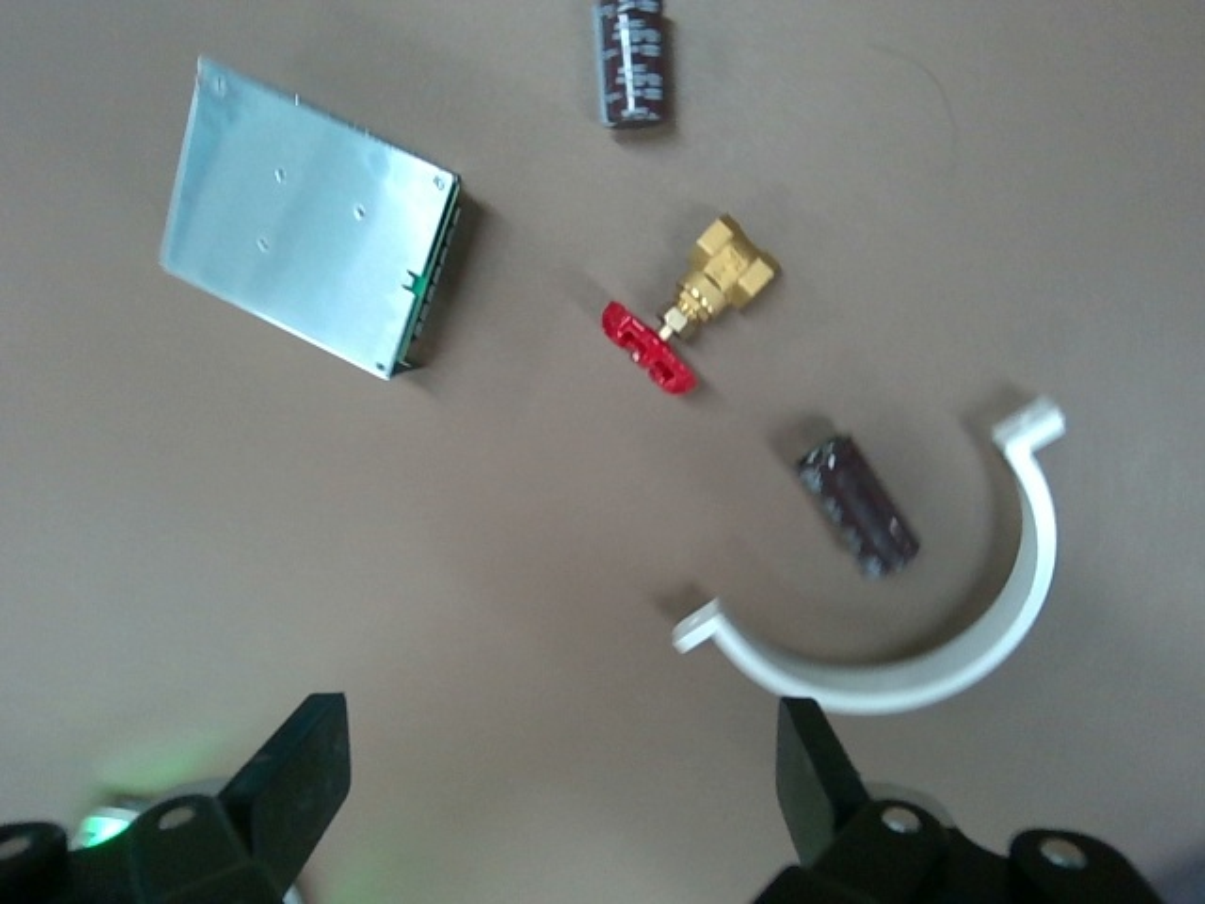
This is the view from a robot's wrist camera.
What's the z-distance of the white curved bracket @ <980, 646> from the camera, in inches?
Approximately 13.3in.
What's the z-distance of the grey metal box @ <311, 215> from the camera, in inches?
Approximately 12.9in.
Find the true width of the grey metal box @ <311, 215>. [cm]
Approximately 13.4cm.
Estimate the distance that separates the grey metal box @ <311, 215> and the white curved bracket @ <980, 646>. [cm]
Approximately 36.6cm.
